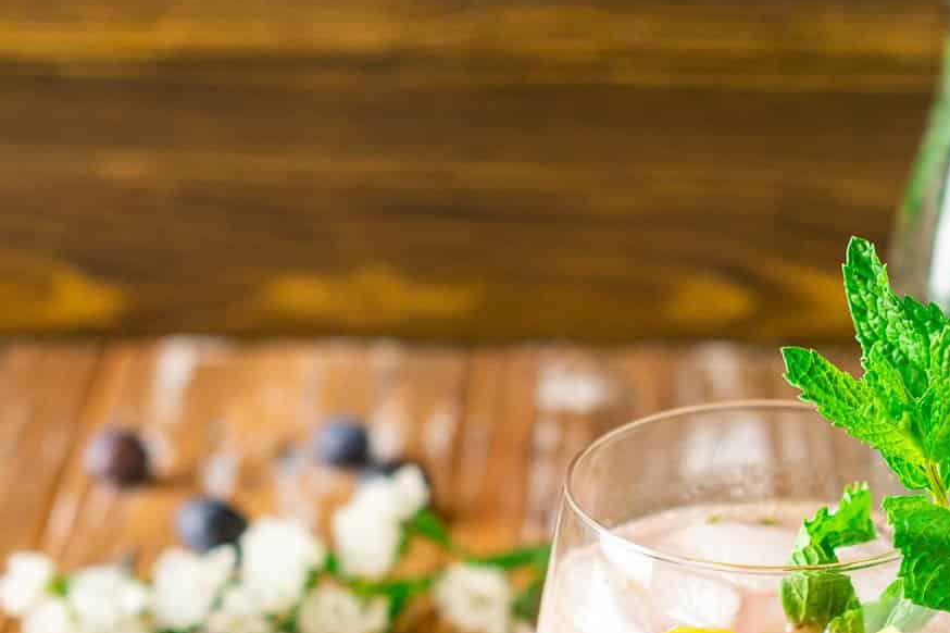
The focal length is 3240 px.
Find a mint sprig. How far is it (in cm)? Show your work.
Pixel: (925, 439)
Endpoints: (866, 244), (929, 608)
Apparent size = sqrt((929 - 866)^2 + (608 - 244)^2) = 369 px
Physical size ≈ 6.7 cm
Distance = focal length * physical size / apparent size = 3240 * 6.7 / 369 = 58.8 cm
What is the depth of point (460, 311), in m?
1.018
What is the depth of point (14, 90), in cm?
98.0
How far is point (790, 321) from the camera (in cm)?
101.6
